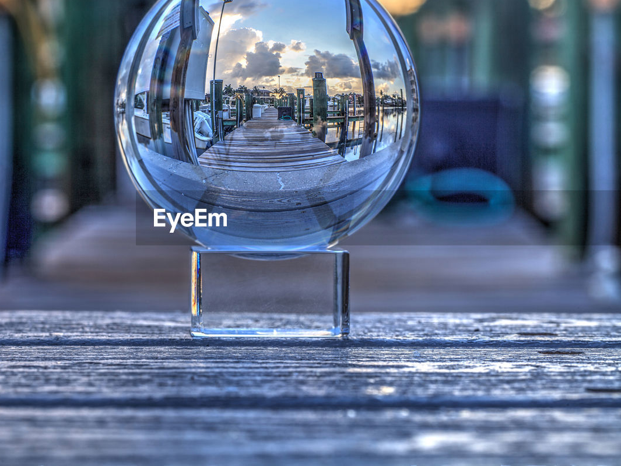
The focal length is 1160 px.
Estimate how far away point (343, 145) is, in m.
0.296
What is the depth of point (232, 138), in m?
0.295
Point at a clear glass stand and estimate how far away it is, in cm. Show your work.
Location: (269, 293)
Edge pixels: (191, 293), (348, 294)
Size in the image = sqrt((348 - 191)^2 + (294 - 293)^2) = 157 px
Real size ≈ 4.3 cm
Depth = focal length * real size / size in the image = 1160 * 4.3 / 157 = 31.8 cm
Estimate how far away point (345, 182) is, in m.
0.300
